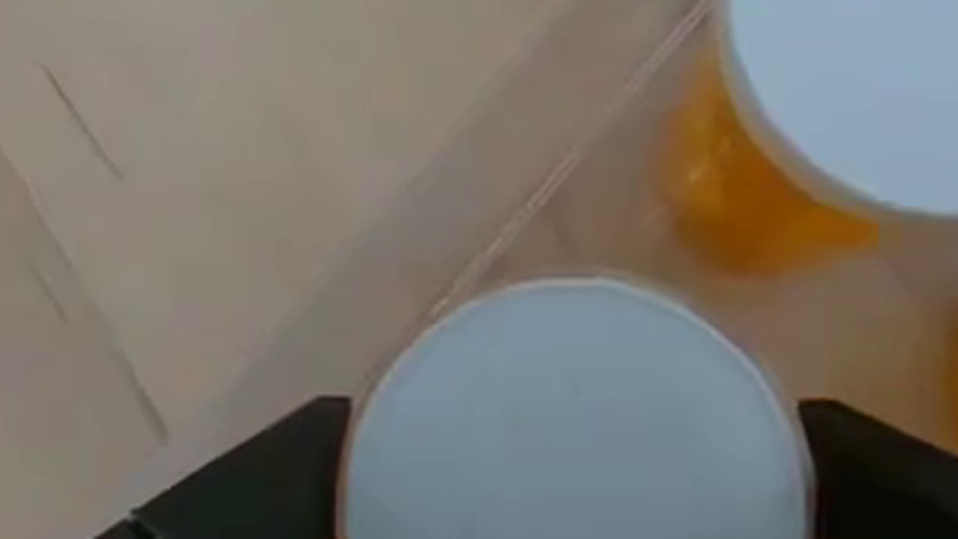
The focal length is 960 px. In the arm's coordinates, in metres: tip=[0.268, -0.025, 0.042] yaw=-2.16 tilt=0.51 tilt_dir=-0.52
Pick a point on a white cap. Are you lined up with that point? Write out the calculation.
White cap: at (576, 466)
Going straight down, the gripper lands at: (591, 434)
Offset right in the picture ≈ -0.002 m
Offset up in the picture ≈ -0.002 m
Picture right, in the arm's axes = (cos(yaw), sin(yaw)) = (cos(-2.16), sin(-2.16)) = (-0.556, -0.831)
Picture up, in the arm's axes = (-sin(yaw), cos(yaw)) = (0.831, -0.556)
Move = offset right * picture right + offset up * picture up = -0.002 * (-0.556, -0.831) + (-0.002) * (0.831, -0.556) = (-0.001, 0.003) m
Goal = tip + move = (0.268, -0.025) + (-0.001, 0.003) = (0.267, -0.022) m
Distance to move = sqrt((-0.001)^2 + 0.003^2) = 0.003 m
Lined up (within 0.02 m)? 0.003 < 0.02, so yes
